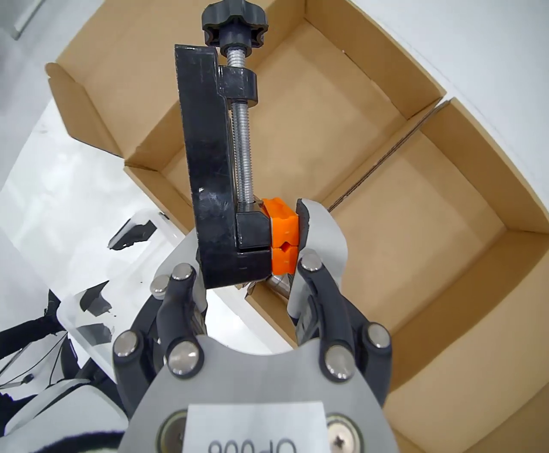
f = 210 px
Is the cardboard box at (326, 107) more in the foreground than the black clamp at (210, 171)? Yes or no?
No.
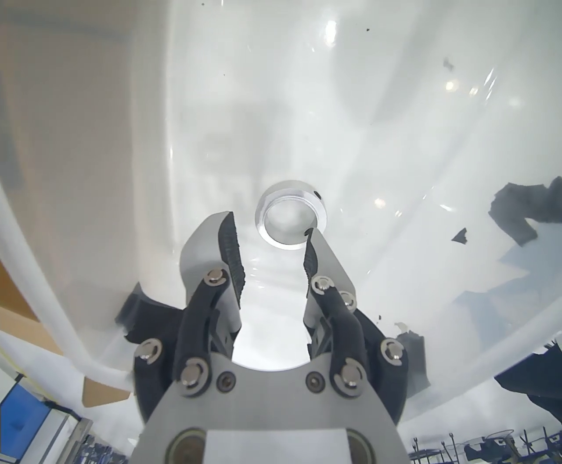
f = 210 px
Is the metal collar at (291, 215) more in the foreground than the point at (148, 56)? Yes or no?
No.
